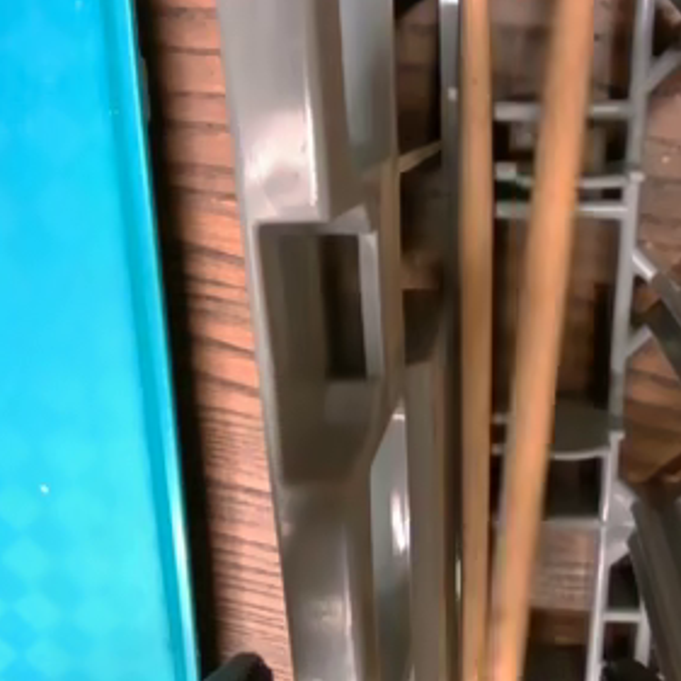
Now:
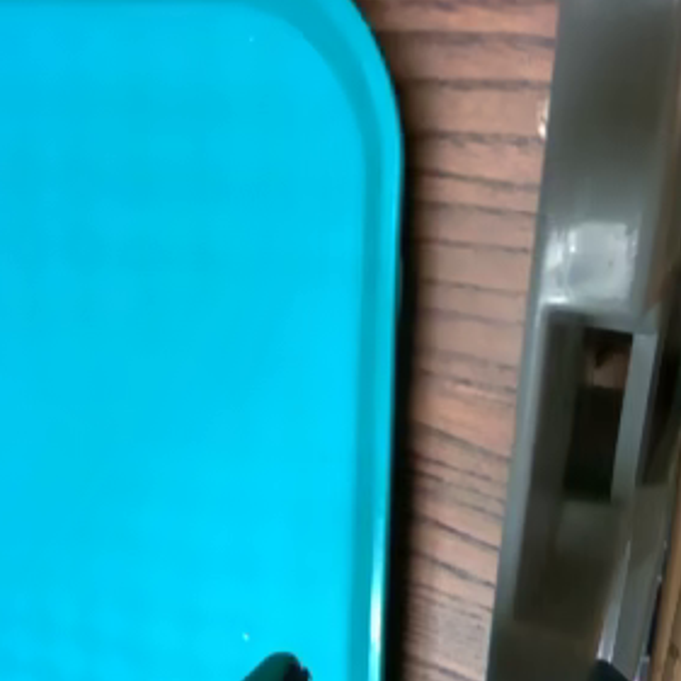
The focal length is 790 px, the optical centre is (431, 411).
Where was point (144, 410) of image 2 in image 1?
out of view
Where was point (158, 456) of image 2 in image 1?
out of view
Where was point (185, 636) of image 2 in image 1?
out of view
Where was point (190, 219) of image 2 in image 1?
out of view
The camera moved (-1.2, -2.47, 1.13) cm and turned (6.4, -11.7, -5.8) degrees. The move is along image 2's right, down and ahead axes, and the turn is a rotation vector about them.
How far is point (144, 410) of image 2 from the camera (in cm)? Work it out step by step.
Match in image 1: out of view, so can't triangulate
Depth by eye ≈ 20.8 cm
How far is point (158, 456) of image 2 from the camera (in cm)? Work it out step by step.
Match in image 1: out of view, so can't triangulate
Depth by eye ≈ 21.1 cm
